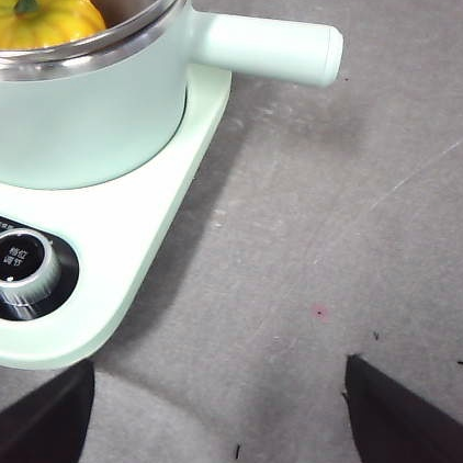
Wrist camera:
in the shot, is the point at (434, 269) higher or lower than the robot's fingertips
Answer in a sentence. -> The point at (434, 269) is higher in the shot.
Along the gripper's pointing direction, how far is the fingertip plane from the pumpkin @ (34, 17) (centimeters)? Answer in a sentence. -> The fingertips would draw even with the pumpkin @ (34, 17) after a forward move of 19.7 cm.
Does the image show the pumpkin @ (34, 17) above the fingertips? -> Yes.
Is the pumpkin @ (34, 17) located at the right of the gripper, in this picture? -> no
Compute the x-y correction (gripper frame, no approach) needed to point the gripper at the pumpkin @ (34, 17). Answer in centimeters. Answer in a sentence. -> To line the gripper up with the pumpkin @ (34, 17) in its own frame, it should move 10.2 cm to the left and 9.5 cm up.
